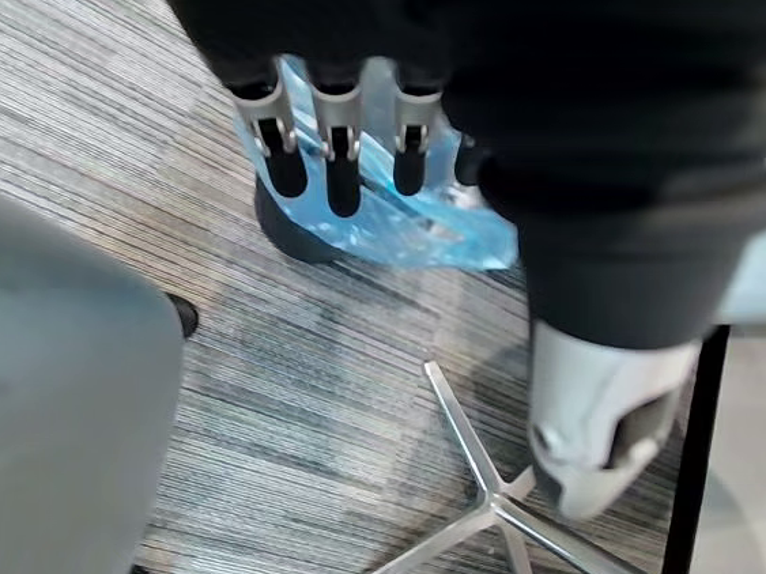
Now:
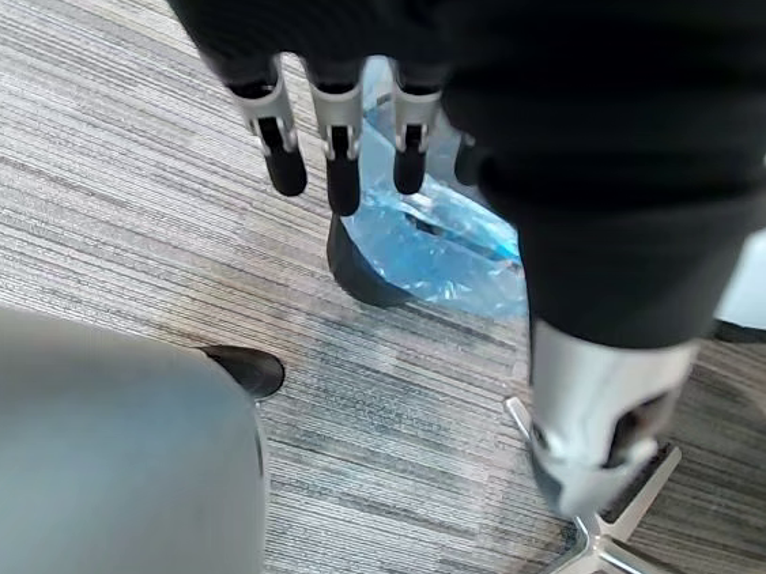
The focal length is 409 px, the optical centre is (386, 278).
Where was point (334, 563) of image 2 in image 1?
[237, 511]
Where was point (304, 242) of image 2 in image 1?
[229, 186]
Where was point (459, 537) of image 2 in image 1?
[366, 491]
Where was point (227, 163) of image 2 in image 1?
[150, 91]
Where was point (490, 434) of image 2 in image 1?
[406, 395]
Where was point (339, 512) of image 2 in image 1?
[246, 461]
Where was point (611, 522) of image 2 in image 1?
[509, 482]
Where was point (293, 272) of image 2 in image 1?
[215, 216]
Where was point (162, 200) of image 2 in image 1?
[71, 122]
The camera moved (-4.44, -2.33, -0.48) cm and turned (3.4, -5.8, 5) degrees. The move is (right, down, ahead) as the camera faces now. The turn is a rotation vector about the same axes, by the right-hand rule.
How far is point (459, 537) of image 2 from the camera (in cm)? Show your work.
In image 1: (366, 491)
Lens distortion: small
With the camera's turn undone = (366, 491) rotated by (-3.4, 5.8, -5) degrees = (428, 523)
Disparity in x = 428 − 459 = -31 px
Pixels from centre = 428 − 386 = 42 px
Depth = (focal length × move right − pixels from centre × move ahead) / disparity = (409 × (-4.44) − 42 × (-0.48)) / (-31) = (-1815.96 − (-20.16)) / (-31) = -1795.8 / (-31) = 57.9 cm
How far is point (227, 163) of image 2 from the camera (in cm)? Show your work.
In image 1: (150, 91)
Lens distortion: small
With the camera's turn undone = (150, 91) rotated by (-3.4, 5.8, -5) degrees = (194, 146)
Disparity in x = 194 − 227 = -33 px
Pixels from centre = 194 − 386 = -192 px
Depth = (focal length × move right − pixels from centre × move ahead) / disparity = (409 × (-4.44) − (-192) × (-0.48)) / (-33) = (-1815.96 − 92.16) / (-33) = -1908.12 / (-33) = 57.8 cm
